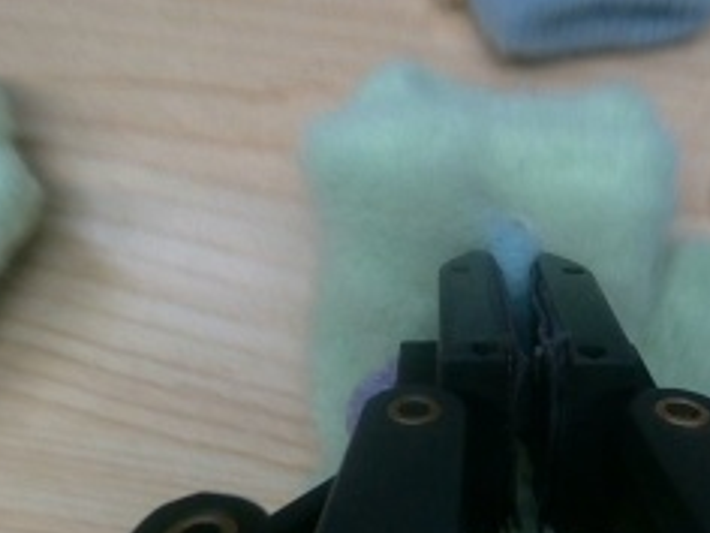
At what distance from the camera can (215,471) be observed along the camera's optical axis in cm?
12.2

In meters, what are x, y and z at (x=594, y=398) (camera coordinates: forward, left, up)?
(0.071, -0.027, -0.015)

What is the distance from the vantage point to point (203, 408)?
12.8 centimetres

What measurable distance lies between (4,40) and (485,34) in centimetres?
12.5

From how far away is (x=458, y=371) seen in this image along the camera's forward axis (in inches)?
2.87

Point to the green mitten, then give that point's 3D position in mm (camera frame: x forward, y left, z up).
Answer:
(491,206), at (94, -20, 9)

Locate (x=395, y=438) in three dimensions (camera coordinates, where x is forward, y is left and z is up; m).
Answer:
(0.065, -0.004, -0.017)

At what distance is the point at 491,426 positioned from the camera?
0.073 meters

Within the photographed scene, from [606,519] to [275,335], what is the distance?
77mm

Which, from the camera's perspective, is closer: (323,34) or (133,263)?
(133,263)

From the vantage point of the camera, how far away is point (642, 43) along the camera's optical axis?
0.514ft

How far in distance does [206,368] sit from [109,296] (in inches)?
1.09

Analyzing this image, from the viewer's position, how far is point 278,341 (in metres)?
0.133

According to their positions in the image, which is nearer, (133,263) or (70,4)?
(133,263)

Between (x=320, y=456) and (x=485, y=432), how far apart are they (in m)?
0.052

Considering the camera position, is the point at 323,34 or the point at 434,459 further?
the point at 323,34

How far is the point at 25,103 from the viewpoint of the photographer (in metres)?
0.172

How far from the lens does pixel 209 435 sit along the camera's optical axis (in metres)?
0.126
